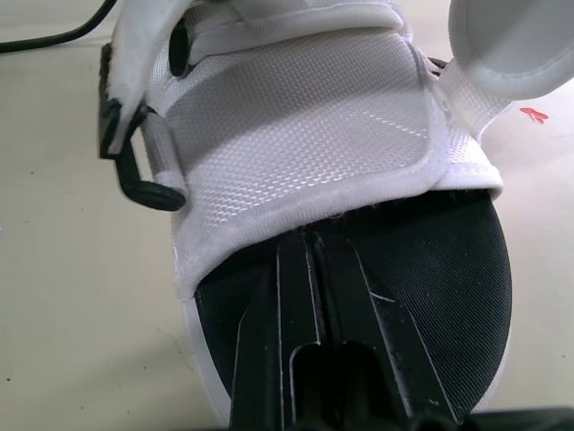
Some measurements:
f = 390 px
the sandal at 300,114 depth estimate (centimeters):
10
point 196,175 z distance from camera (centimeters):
9
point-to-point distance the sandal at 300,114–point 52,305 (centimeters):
10
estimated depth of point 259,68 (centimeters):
11
